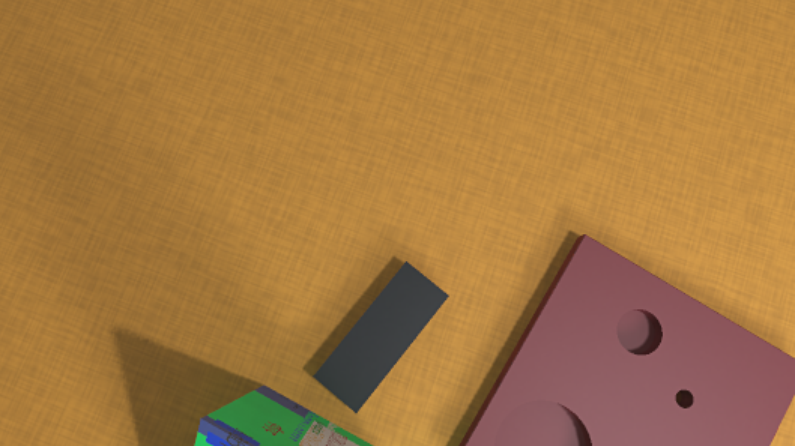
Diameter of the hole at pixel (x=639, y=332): 0.023m
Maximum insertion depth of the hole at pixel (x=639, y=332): 0.010m
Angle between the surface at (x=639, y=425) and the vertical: 90 deg
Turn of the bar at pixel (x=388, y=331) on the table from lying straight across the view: 51 deg
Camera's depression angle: 81 deg
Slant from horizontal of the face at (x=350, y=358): 0 deg
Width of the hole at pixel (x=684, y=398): 0.009m
